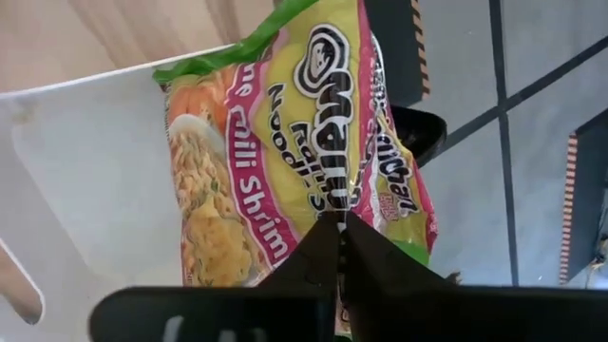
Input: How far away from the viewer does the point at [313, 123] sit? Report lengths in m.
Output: 0.1 m
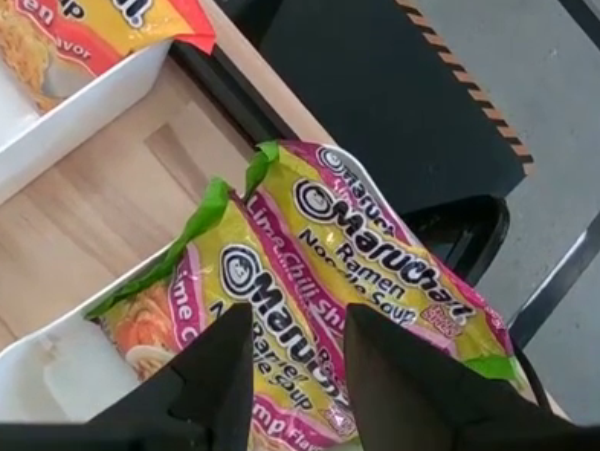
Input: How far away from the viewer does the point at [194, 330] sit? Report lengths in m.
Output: 0.2 m
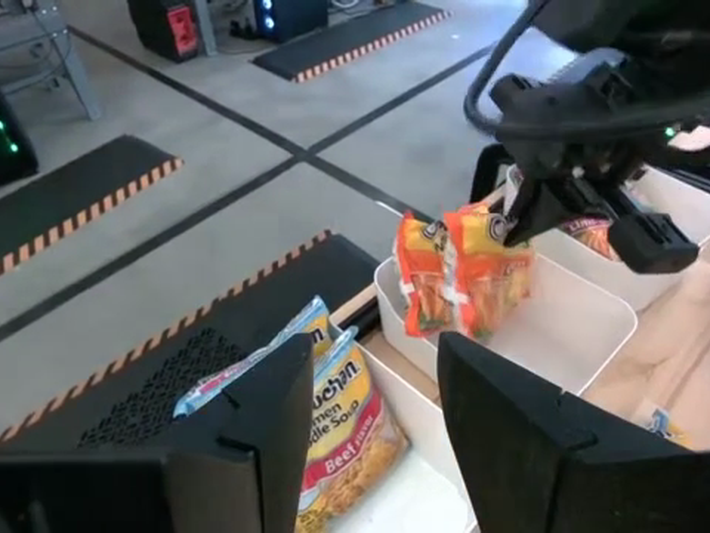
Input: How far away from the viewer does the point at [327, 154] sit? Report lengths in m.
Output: 2.3 m
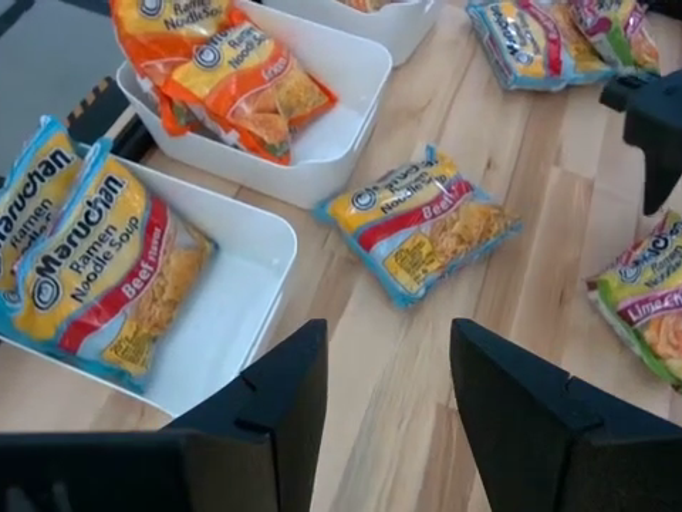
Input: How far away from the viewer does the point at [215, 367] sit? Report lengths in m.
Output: 0.3 m
